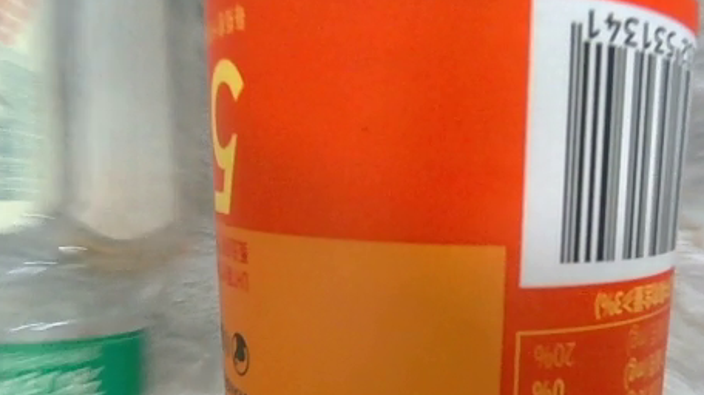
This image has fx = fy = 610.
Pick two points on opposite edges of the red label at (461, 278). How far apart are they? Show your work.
Physical size ≈ 4.6 cm
Edge pixels: (221, 278), (670, 278)
Apparent size = 670 - 221 = 449 px
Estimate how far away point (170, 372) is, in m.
0.183
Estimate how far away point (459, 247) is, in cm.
5.0
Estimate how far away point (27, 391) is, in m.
0.136
